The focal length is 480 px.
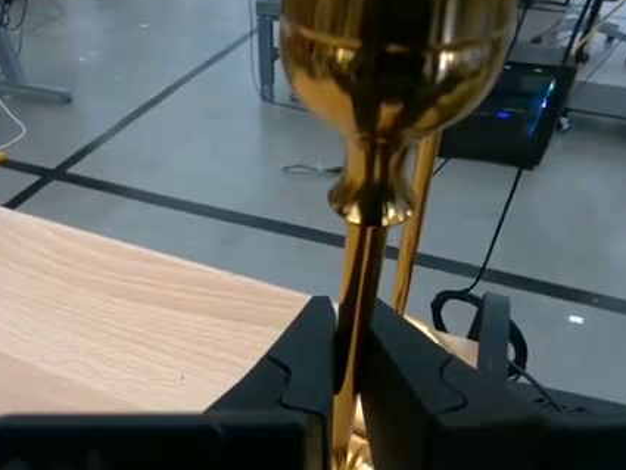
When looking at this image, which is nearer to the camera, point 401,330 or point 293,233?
point 401,330

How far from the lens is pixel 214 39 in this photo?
346.7 cm

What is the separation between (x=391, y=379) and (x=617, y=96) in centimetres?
299.0

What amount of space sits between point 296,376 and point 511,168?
233.0cm

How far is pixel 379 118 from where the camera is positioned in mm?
65

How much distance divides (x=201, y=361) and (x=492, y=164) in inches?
87.52

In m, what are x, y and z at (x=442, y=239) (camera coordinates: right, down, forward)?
(0.483, 0.017, 1.805)

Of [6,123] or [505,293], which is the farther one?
[6,123]

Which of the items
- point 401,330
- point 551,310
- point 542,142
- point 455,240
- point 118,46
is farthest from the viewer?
point 118,46

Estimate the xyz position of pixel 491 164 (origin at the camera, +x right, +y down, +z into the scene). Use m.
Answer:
(0.818, -0.325, 2.226)

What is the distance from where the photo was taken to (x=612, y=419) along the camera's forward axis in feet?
0.117

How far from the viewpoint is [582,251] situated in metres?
1.771

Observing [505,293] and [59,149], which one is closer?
[505,293]

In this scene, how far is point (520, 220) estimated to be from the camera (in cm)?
190.9

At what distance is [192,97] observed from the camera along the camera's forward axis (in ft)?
8.873

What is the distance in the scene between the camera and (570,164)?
7.326ft

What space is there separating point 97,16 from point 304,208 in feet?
9.937

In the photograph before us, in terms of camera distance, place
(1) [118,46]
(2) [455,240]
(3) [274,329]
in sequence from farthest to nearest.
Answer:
(1) [118,46] → (2) [455,240] → (3) [274,329]

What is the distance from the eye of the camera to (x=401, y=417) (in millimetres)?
69

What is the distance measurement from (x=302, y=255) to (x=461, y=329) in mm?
601

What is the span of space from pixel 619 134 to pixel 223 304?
2.767 meters

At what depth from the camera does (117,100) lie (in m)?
2.659

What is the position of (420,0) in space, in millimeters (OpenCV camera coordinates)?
(13, -29, 59)
